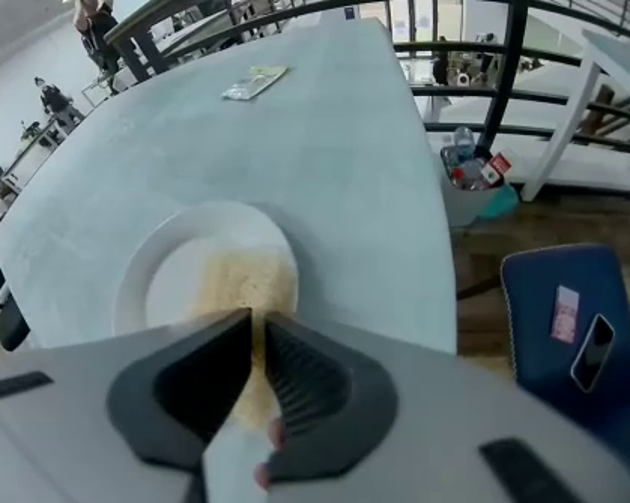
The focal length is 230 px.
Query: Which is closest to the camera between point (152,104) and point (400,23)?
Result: point (152,104)
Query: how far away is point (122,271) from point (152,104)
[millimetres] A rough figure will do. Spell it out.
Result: four hundred fifty-nine millimetres
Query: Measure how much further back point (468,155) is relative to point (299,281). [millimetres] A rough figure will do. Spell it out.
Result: five hundred eighty millimetres
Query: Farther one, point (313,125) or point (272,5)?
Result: point (272,5)
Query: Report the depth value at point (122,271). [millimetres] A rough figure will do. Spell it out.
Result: one hundred seventy-four millimetres
